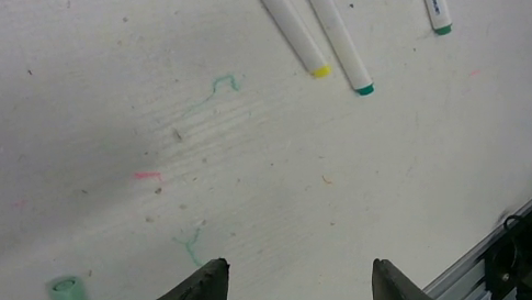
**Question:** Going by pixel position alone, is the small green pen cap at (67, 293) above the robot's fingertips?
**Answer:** No.

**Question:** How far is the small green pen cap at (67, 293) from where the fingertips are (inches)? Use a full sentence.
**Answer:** Distance from the claw tips to the small green pen cap at (67, 293) is estimated at 5.0 inches.

